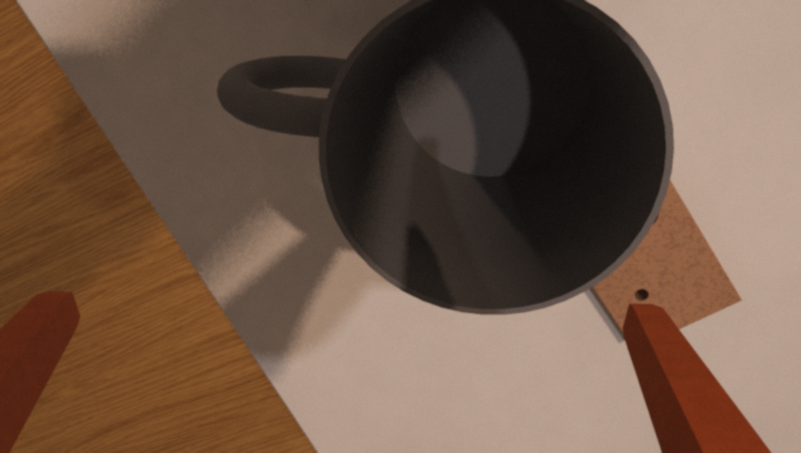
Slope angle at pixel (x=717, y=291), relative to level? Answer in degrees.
0°.
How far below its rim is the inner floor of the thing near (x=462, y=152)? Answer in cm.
8.2 centimeters.
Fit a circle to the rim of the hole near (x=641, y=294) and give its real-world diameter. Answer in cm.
0.5 centimeters.
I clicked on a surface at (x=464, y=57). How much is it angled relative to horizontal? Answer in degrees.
0°.
